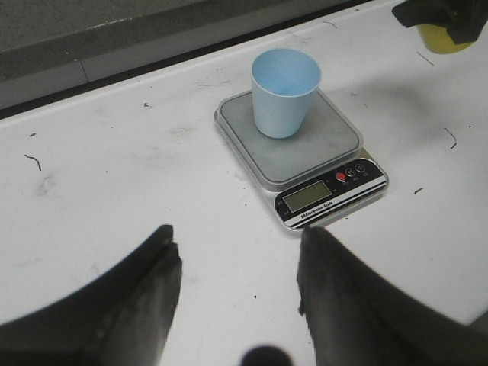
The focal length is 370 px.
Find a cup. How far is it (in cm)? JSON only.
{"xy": [285, 72], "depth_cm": 42.9}
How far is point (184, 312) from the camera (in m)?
0.36
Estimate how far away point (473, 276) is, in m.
0.40
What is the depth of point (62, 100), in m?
0.52
